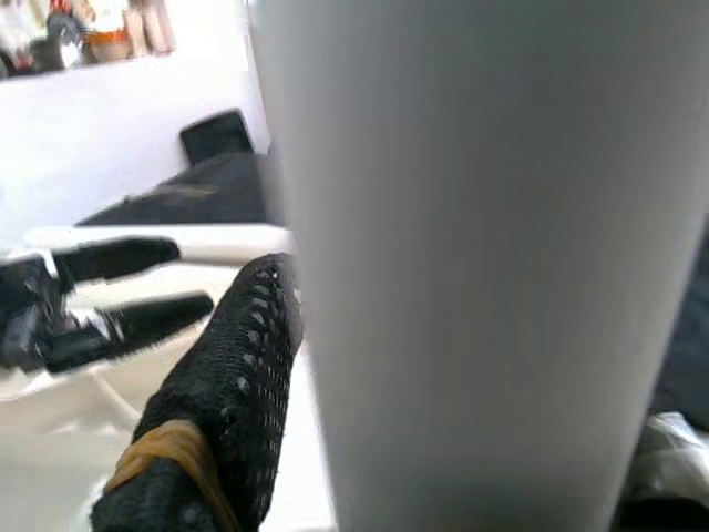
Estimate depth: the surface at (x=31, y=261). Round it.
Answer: About 24 centimetres.
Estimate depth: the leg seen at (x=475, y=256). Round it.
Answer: About 5 centimetres.
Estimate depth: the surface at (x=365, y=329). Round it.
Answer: About 5 centimetres.
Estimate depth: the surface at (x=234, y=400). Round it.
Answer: About 6 centimetres.
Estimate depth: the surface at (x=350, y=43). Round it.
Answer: About 4 centimetres.
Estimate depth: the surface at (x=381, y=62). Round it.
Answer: About 4 centimetres.
